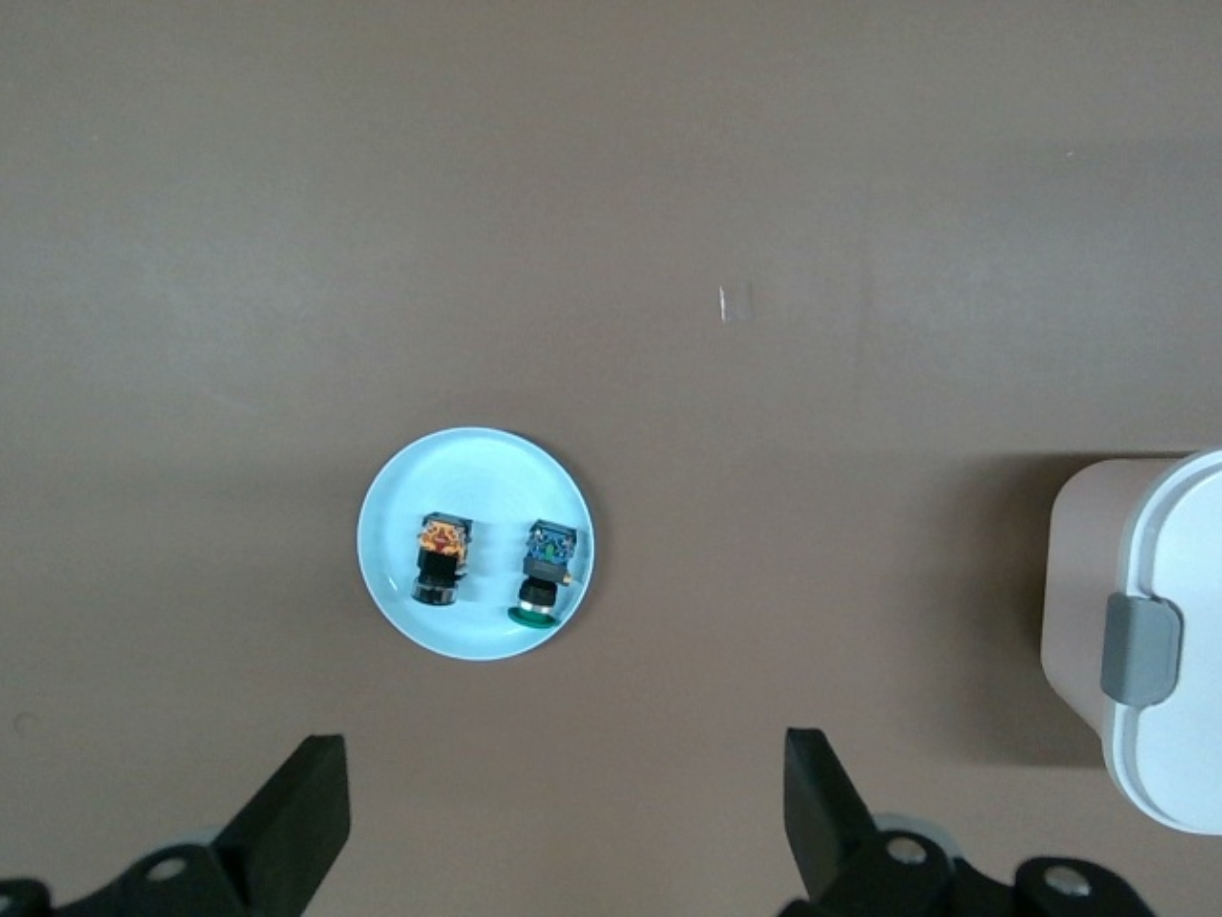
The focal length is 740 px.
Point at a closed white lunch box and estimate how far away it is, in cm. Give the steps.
Location: (1169, 660)
Edges: (1131, 461), (1131, 799)
Size in pixels = 799 - 461 = 338 px
Actual size ~ 21.1 cm
Depth = focal length * actual size / size in pixels = 740 * 21.1 / 338 = 46.2 cm
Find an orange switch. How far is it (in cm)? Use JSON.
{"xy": [442, 551], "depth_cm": 55.9}
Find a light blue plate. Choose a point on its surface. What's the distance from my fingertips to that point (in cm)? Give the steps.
Where the fingertips would meet: pixel (570, 746), depth ~ 16.4 cm
Light blue plate: pixel (392, 501), depth ~ 58.3 cm
Ahead = object depth - fingertip depth = 58.3 - 16.4 = 41.9 cm
Right of the fingertips ~ -16.7 cm
Down from the fingertips ~ -3.5 cm
Total distance = sqrt(ahead**2 + right**2 + down**2) = sqrt(41.9**2 + (-16.7)**2 + (-3.5)**2) = 45.2 cm
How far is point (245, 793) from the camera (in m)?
0.62
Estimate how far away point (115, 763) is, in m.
0.62
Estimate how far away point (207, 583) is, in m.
0.60
